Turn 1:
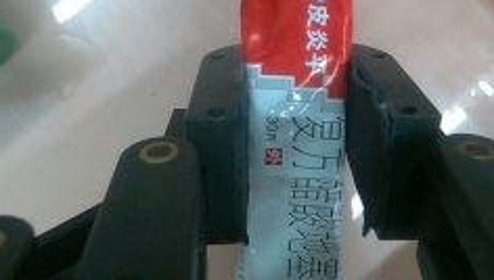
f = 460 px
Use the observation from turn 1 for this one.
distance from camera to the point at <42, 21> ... 11.6 cm
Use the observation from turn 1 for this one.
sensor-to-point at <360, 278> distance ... 12.4 cm
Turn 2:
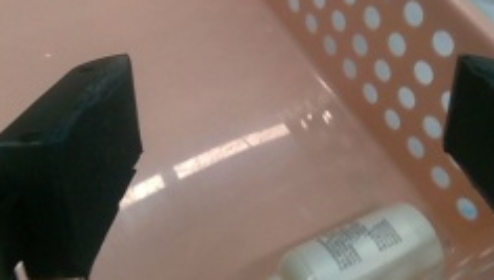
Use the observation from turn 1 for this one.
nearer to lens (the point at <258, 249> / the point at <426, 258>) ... the point at <426, 258>
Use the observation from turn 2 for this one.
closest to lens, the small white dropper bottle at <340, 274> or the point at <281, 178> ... the small white dropper bottle at <340, 274>
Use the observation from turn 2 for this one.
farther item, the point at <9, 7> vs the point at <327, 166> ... the point at <9, 7>
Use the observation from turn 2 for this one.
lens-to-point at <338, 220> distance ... 18.6 cm
